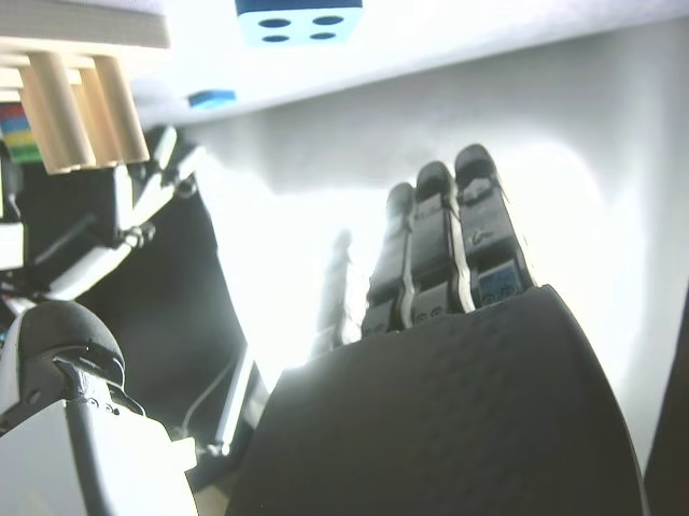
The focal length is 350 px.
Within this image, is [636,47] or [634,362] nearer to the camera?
[636,47]

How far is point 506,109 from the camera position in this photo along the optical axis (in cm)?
30.4

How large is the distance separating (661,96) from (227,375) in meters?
0.73

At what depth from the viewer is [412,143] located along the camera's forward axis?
370 mm

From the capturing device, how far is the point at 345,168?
43.8cm

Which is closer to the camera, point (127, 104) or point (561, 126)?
point (127, 104)

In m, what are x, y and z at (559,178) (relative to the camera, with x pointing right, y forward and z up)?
(0.163, 0.303, 0.082)

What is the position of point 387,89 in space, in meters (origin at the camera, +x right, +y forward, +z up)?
(0.019, 0.360, 0.188)

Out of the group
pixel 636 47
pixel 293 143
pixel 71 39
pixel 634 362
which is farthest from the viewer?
pixel 293 143

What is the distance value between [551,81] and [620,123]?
60mm

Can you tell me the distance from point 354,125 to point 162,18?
291 mm

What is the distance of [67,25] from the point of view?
106 mm

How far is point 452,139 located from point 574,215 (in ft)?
0.43

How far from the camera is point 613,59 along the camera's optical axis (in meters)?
0.24

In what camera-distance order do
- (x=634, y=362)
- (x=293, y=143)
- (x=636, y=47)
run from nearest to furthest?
(x=636, y=47)
(x=634, y=362)
(x=293, y=143)

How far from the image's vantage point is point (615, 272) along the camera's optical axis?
0.997ft

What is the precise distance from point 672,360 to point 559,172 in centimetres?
19.4

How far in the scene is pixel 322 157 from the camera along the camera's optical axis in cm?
45.2

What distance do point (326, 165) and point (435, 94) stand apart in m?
0.17

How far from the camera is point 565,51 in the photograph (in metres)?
0.26

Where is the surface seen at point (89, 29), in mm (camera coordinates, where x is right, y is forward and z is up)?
(-90, 111, 79)

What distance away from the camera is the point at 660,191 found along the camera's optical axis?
0.26 m

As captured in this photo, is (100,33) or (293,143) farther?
(293,143)
